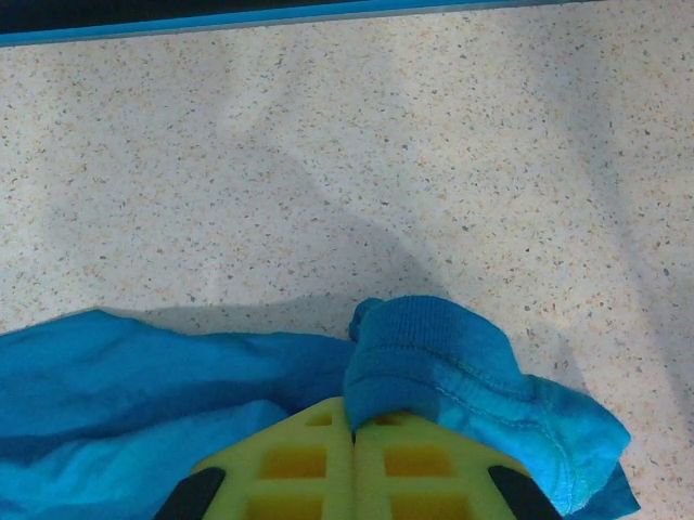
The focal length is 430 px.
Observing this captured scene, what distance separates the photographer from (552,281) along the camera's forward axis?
0.281m

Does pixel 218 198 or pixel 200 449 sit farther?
pixel 218 198

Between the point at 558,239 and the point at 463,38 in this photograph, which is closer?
the point at 558,239

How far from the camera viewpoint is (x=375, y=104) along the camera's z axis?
31.7 centimetres

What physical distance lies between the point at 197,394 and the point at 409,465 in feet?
0.709

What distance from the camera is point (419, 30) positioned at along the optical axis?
334 mm

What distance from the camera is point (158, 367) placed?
261mm

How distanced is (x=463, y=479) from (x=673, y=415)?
277 millimetres

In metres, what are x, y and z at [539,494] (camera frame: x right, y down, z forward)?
(0.026, 0.031, 0.056)

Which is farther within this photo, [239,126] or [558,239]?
[239,126]

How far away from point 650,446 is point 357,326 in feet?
0.626

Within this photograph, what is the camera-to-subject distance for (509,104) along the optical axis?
0.315 m

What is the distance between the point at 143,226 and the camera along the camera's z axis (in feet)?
0.967

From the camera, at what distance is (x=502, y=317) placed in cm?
27.5

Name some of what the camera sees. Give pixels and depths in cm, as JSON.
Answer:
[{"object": "t-shirt", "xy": [434, 347], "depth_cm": 9.0}]

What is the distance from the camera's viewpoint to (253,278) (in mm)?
284

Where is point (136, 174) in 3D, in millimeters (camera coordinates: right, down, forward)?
(-154, -65, 305)

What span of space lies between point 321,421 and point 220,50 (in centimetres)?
33.4
